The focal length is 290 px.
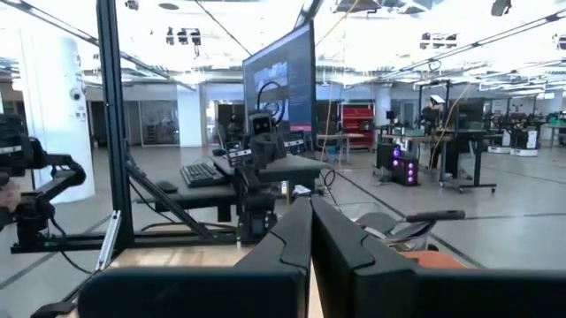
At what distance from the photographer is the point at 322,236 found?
0.271 feet

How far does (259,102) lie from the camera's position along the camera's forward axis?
1.35 meters

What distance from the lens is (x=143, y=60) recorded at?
495.3 cm

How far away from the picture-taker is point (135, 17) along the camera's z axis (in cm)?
475.0

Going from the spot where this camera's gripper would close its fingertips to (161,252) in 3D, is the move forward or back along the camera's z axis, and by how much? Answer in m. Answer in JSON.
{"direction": "forward", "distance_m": 0.645}

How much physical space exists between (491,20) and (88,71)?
6725 mm

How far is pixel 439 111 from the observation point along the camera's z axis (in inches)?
191.62

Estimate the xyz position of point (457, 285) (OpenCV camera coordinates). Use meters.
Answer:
(0.022, 0.016, 0.035)

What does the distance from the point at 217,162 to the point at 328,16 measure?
4157 millimetres

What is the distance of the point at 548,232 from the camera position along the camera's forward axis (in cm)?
300.1

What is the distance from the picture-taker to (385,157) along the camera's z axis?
17.540ft

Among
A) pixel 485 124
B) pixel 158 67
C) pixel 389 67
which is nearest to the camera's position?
pixel 485 124

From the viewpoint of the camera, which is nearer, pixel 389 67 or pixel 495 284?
pixel 495 284

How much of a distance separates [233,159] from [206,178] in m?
0.60

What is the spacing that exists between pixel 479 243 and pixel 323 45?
3941mm

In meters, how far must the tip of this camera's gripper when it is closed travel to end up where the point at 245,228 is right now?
0.75

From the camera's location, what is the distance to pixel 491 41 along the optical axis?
506.4cm

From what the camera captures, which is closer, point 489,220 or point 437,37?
point 489,220

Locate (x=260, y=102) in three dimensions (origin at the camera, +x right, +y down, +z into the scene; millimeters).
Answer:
(-111, -269, 1351)

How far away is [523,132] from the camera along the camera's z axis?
19.153 ft

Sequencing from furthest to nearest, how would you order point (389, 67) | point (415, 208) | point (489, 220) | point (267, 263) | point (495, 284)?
1. point (389, 67)
2. point (415, 208)
3. point (489, 220)
4. point (267, 263)
5. point (495, 284)

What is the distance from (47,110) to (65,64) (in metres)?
0.62

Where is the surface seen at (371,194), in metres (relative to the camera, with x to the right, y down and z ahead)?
(1.354, 0.533, 4.459)

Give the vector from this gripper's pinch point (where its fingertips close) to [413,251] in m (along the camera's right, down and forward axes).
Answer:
(0.252, 0.167, 0.475)

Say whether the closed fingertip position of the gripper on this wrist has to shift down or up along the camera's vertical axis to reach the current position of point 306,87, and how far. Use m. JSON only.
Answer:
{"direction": "up", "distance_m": 0.282}

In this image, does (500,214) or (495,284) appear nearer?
(495,284)

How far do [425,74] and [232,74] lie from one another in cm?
370.5
